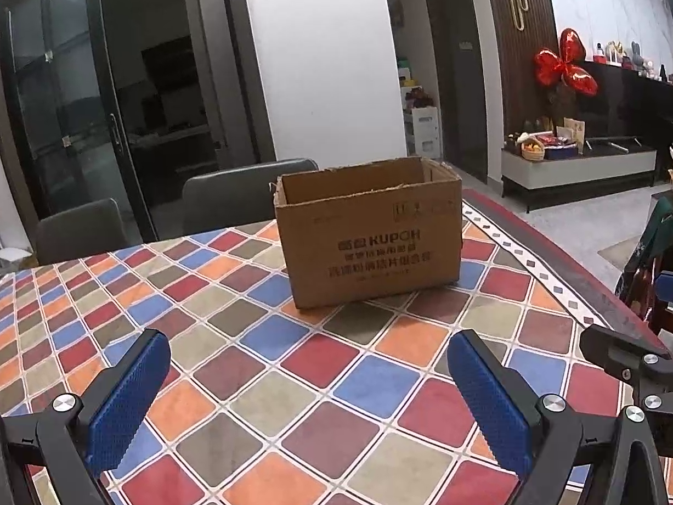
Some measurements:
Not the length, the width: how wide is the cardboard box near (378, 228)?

22.5 centimeters.

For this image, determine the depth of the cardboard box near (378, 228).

39.5 centimeters.

